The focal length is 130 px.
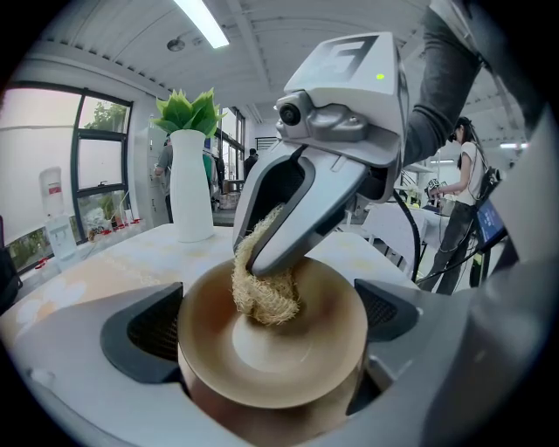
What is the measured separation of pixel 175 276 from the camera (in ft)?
0.50

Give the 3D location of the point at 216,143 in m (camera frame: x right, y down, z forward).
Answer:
(-2.046, -2.675, 3.943)

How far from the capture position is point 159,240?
253mm

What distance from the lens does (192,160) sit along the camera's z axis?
234 millimetres

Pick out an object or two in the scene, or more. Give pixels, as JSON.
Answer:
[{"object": "bowl", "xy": [219, 336]}]

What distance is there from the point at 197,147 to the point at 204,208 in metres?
0.14

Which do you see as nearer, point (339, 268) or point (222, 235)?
point (339, 268)

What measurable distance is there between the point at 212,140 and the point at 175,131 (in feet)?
14.36

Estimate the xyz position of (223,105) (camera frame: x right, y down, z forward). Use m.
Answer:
(-1.106, -2.454, 2.138)

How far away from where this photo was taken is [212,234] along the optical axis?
0.30 m

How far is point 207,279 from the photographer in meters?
0.09

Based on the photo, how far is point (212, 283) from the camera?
0.308 ft

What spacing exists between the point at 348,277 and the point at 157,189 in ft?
7.76

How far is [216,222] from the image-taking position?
8.330 ft

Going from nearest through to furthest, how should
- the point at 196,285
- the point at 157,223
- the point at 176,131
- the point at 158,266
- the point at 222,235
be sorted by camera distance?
the point at 196,285, the point at 158,266, the point at 176,131, the point at 222,235, the point at 157,223

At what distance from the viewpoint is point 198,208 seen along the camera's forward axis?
10.17 inches

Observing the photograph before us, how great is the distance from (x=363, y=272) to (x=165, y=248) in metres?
0.36
